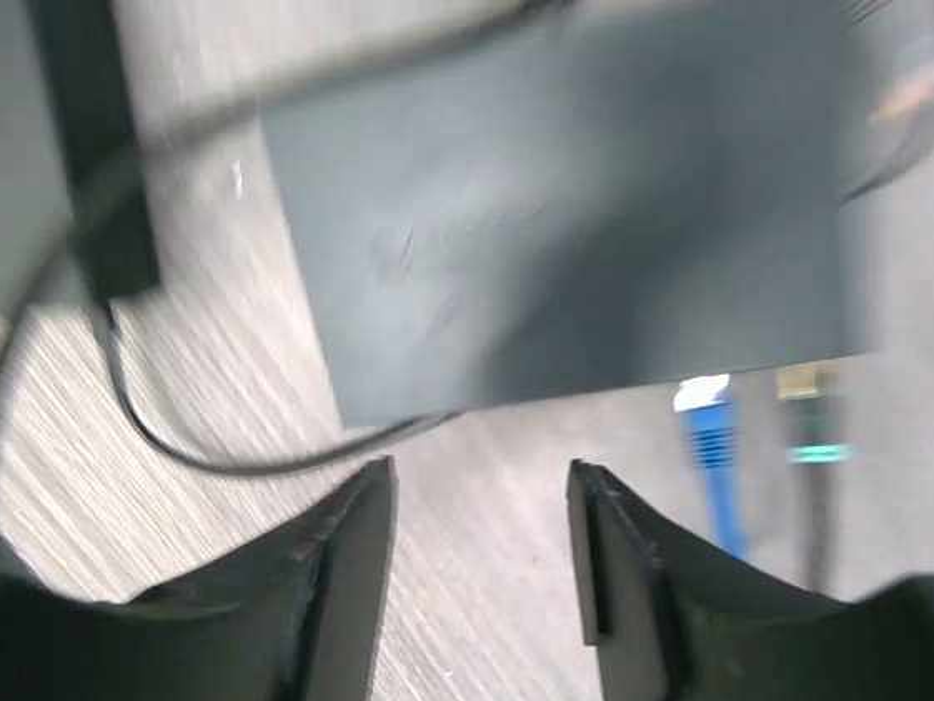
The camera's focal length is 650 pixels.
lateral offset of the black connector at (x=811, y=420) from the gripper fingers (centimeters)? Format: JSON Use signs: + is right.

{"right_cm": 10.8}

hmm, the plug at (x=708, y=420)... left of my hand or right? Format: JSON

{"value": "right"}

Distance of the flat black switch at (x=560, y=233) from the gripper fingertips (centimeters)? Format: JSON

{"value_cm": 7.5}

